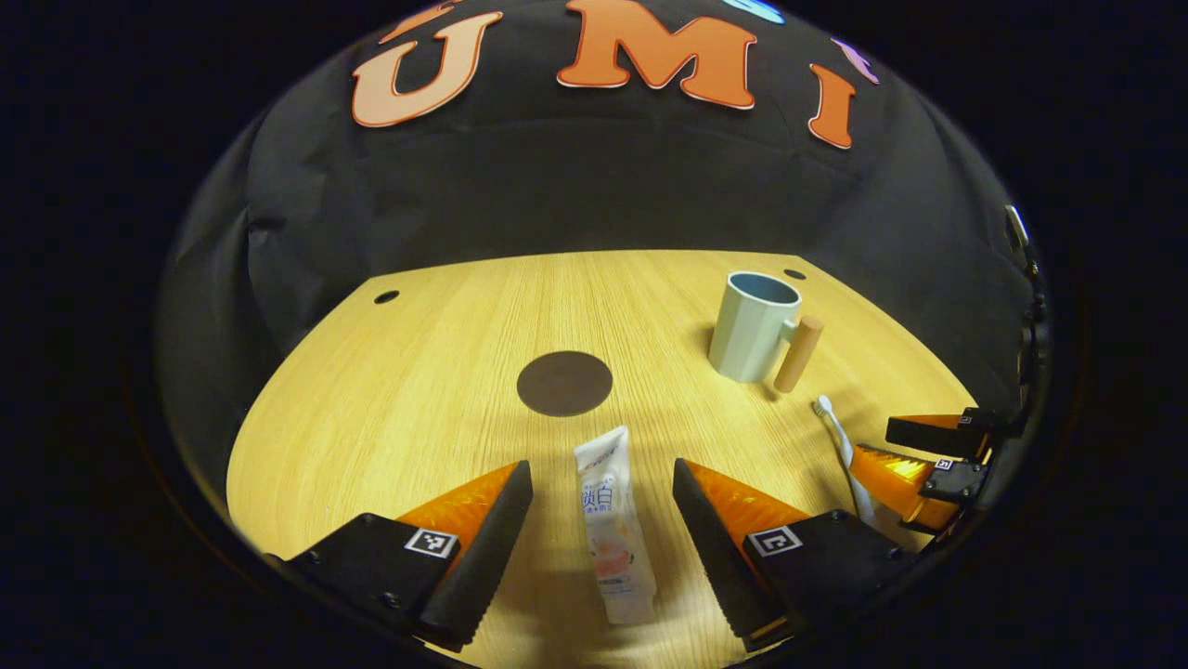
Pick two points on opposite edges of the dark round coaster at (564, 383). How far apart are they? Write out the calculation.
True size ≈ 8.1 cm
Opposite edges: (517, 383), (612, 383)
Apparent size = 612 - 517 = 95 px
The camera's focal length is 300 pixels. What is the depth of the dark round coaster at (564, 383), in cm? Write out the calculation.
Distance from the camera = focal length * true size / apparent size = 300 * 8.1 / 95 = 25.6 cm
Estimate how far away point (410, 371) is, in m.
0.26
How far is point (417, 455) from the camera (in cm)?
17.8
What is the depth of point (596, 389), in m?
0.24
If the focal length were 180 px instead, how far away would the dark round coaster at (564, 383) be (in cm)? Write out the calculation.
Distance from the camera = focal length * true size / apparent size = 180 * 8.1 / 95 = 15.3 cm
